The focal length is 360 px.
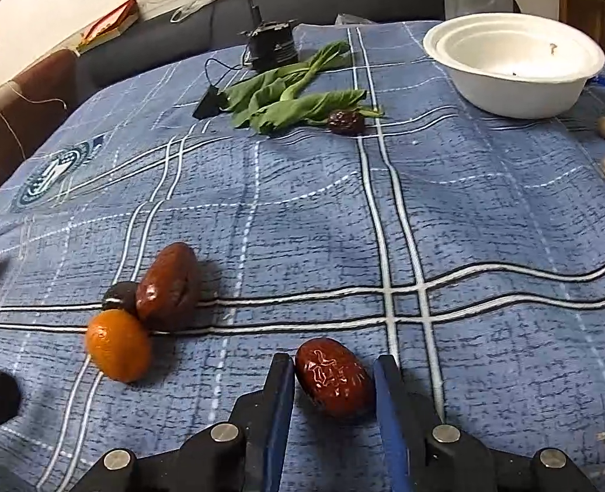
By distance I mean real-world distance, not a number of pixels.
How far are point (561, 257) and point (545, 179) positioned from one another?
6.3 cm

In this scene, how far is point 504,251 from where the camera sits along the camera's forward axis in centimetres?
13.6

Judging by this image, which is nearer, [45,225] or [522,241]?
[522,241]

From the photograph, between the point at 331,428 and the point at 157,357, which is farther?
the point at 157,357

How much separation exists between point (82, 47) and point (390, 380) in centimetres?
187.7

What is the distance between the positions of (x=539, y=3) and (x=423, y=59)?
47.69 inches

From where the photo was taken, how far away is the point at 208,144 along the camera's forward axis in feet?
0.837

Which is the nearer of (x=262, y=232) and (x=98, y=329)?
(x=98, y=329)

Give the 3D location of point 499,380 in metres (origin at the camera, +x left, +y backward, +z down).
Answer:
(-0.070, -0.108, 0.048)

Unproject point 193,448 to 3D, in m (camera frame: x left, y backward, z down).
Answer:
(0.026, -0.069, 0.045)

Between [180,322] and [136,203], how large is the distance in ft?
0.445

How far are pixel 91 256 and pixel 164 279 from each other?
0.109 meters

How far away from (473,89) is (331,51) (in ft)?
0.643

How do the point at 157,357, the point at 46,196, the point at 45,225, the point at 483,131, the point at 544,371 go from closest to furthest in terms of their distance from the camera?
the point at 544,371 < the point at 157,357 < the point at 483,131 < the point at 45,225 < the point at 46,196

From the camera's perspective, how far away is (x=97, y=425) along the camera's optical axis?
0.129 m

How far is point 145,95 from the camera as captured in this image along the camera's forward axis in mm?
486

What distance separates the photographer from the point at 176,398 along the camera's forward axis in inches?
5.24

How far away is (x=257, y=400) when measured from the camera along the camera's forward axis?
0.297 ft

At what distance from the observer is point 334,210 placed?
7.45 inches

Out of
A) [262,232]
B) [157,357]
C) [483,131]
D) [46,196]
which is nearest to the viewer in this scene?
[157,357]

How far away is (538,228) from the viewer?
0.483 feet

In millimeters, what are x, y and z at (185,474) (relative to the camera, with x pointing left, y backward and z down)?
(25, -61, 46)

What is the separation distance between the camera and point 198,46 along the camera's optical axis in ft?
3.763
